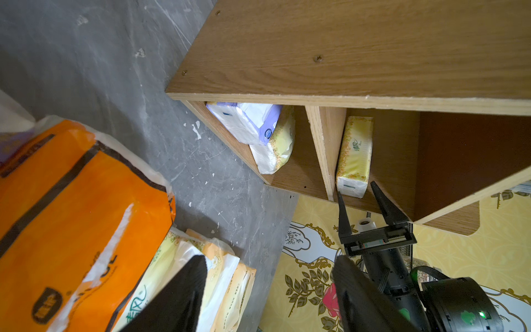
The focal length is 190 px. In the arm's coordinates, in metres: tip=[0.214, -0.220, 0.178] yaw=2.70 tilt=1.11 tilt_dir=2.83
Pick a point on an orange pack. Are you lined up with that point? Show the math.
Orange pack: at (87, 205)
Spot straight below the gripper: (149, 213)
Error right in the image ≈ -0.030 m
Error up in the image ≈ 0.024 m
Image right, in the arm's axes = (cos(yaw), sin(yaw)) = (cos(2.70), sin(2.70)) = (-0.904, 0.427)
Image up, in the arm's axes = (-sin(yaw), cos(yaw)) = (-0.427, -0.904)
Move = error right × image right + error up × image up = -0.030 × (-0.904, 0.427) + 0.024 × (-0.427, -0.904) = (0.017, -0.035) m
Goal = tip + move = (0.214, -0.220) + (0.017, -0.035) = (0.231, -0.255) m
Length of the move = √(0.017² + (-0.035)²) = 0.039 m
Lined up (within 0.02 m)? 0.039 ≥ 0.02, so no
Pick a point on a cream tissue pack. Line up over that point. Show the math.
Cream tissue pack: at (356, 144)
Spot straight below the gripper: (149, 213)
Error right in the image ≈ 0.301 m
Error up in the image ≈ -0.012 m (as if seen from straight overhead; perspective puts the point's pixel above the landing spot)
Image right, in the arm's axes = (cos(yaw), sin(yaw)) = (cos(2.70), sin(2.70)) = (-0.904, 0.427)
Image up, in the arm's axes = (-sin(yaw), cos(yaw)) = (-0.427, -0.904)
Move = error right × image right + error up × image up = 0.301 × (-0.904, 0.427) + (-0.012) × (-0.427, -0.904) = (-0.267, 0.139) m
Goal = tip + move = (0.214, -0.220) + (-0.267, 0.139) = (-0.053, -0.081) m
Length of the move = √((-0.267)² + 0.139²) = 0.301 m
Lined up to begin with (within 0.02 m)? 0.301 ≥ 0.02, so no
